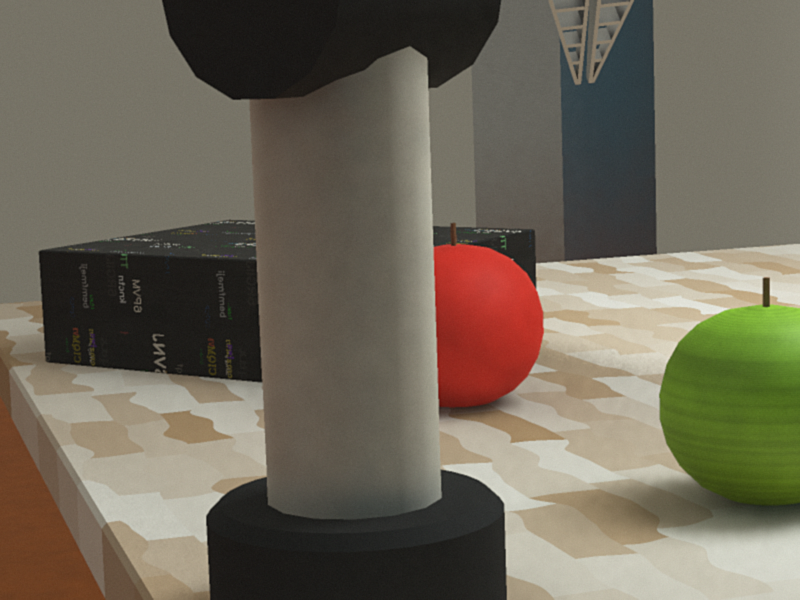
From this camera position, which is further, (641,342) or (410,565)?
(641,342)

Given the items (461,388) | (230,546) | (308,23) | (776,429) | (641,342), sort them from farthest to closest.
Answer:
1. (641,342)
2. (461,388)
3. (776,429)
4. (230,546)
5. (308,23)

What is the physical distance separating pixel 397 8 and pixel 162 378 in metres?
0.468

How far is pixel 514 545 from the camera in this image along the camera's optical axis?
58.4cm

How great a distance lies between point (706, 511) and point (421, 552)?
172mm

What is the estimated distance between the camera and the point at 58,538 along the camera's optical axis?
3.017m

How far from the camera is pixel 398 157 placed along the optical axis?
482 mm

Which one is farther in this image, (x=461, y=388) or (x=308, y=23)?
(x=461, y=388)

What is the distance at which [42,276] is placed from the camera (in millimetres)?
955

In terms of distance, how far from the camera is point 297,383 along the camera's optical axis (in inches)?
19.25

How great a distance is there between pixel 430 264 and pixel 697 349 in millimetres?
147

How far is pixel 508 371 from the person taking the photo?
782 millimetres

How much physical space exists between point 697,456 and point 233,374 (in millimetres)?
340

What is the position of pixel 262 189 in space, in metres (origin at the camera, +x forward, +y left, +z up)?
(0.490, 0.038, 0.030)

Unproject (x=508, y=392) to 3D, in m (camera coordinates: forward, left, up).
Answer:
(0.798, -0.048, -0.041)

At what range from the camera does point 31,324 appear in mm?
1102

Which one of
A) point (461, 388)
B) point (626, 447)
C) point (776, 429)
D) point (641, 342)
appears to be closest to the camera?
point (776, 429)

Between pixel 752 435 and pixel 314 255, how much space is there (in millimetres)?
186

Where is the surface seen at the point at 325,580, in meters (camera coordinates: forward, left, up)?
(0.474, 0.020, -0.074)

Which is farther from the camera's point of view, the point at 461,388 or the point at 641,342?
the point at 641,342

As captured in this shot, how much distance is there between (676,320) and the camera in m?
1.030

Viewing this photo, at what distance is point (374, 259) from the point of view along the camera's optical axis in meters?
0.481

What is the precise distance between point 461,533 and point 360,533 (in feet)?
0.094
